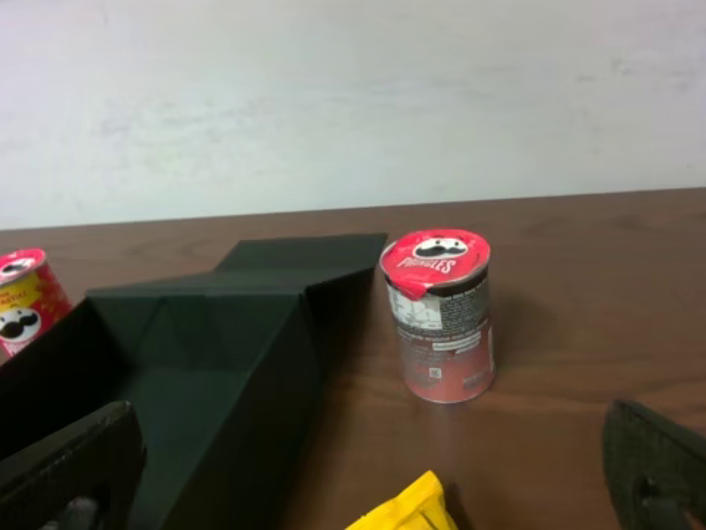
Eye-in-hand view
* **camera range to point [515, 155] (centimetres):** 58
* **camera distance difference point [458, 198] vs point [364, 278] (centimetres):** 14
* **closest between point [203, 184] and point [627, 410]:** point [627, 410]
* **point [643, 345] distance from viewpoint (centimetres):** 33
